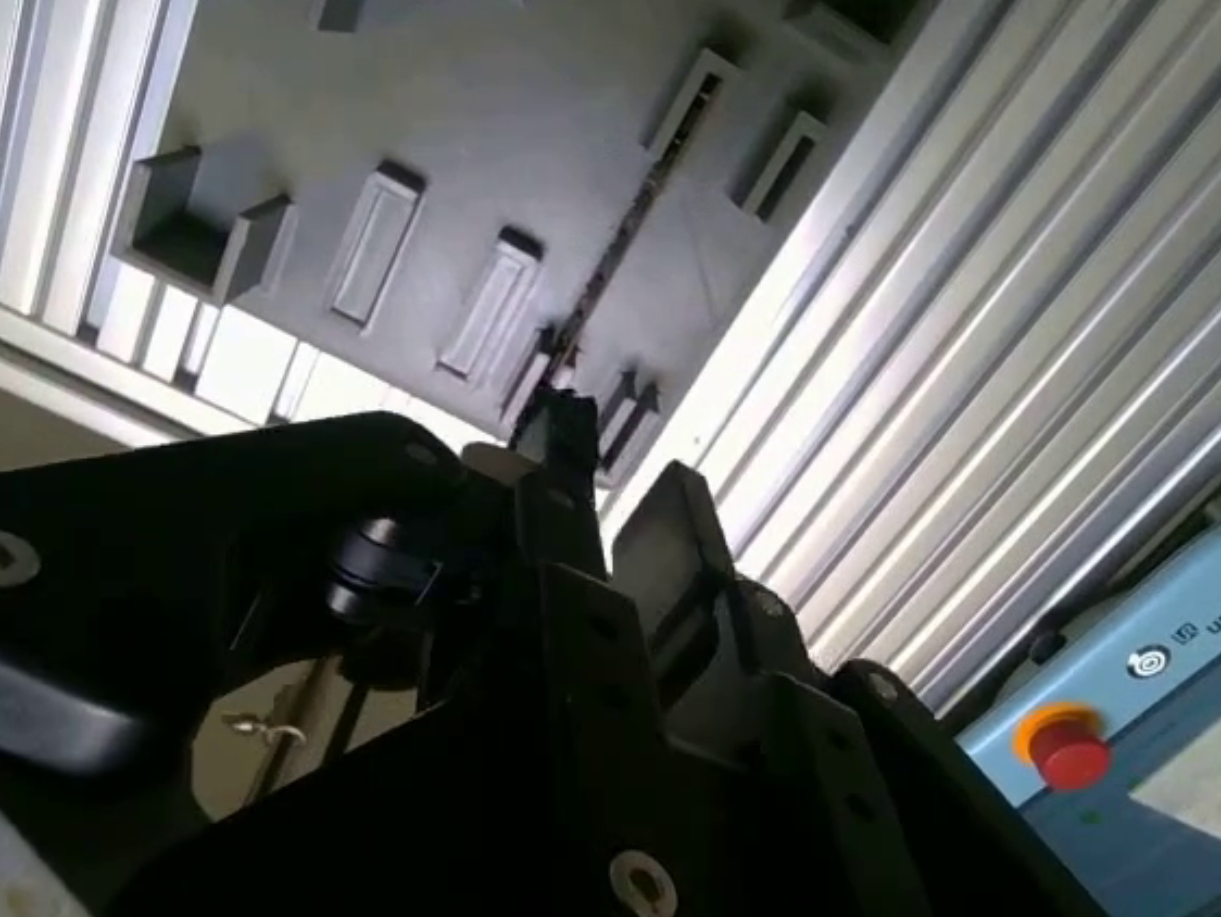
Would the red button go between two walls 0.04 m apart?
yes

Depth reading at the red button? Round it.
0.35 m

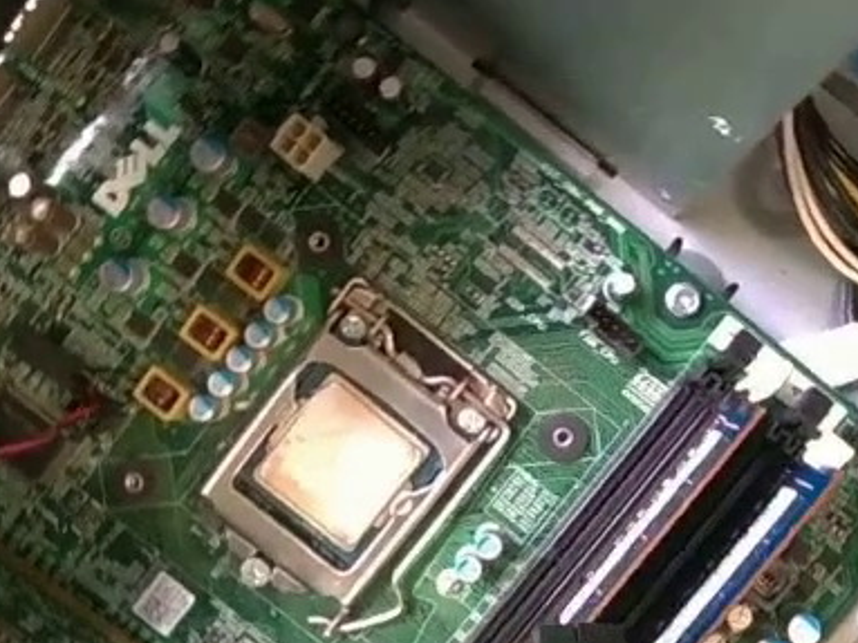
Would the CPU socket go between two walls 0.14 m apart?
yes

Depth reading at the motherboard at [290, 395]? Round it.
0.21 m

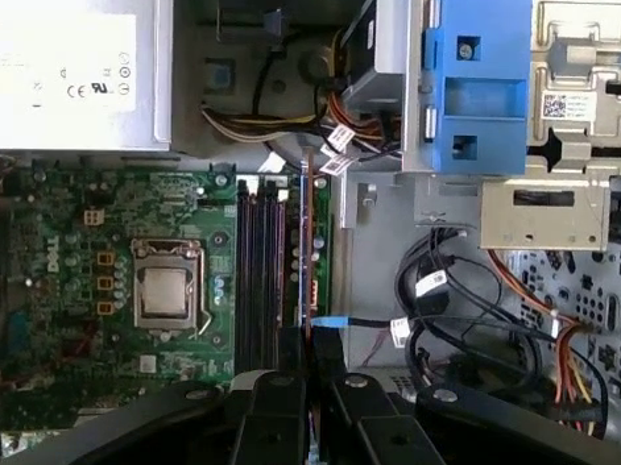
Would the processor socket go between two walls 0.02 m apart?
no

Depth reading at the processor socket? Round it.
0.38 m

